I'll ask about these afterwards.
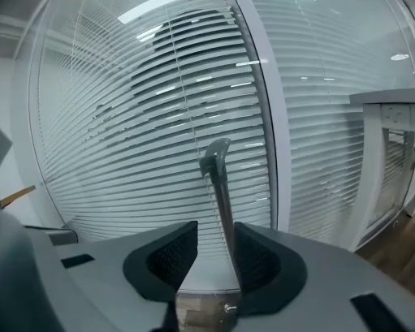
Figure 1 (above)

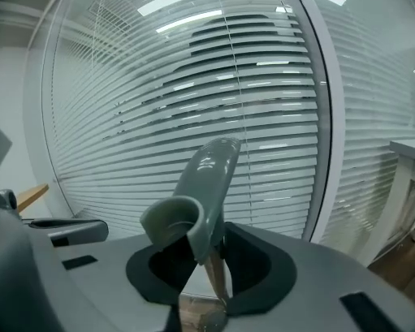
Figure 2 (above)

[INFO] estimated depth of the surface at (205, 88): 20.9 centimetres
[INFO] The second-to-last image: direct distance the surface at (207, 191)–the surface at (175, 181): 8.5 centimetres
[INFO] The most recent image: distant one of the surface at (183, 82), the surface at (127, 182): the surface at (127, 182)
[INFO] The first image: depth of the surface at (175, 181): 31.1 centimetres
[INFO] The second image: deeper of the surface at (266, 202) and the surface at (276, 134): the surface at (266, 202)
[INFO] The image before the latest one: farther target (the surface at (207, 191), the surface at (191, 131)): the surface at (207, 191)
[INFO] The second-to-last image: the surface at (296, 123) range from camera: 21.9 centimetres
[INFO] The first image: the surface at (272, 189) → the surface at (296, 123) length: 16.9 centimetres
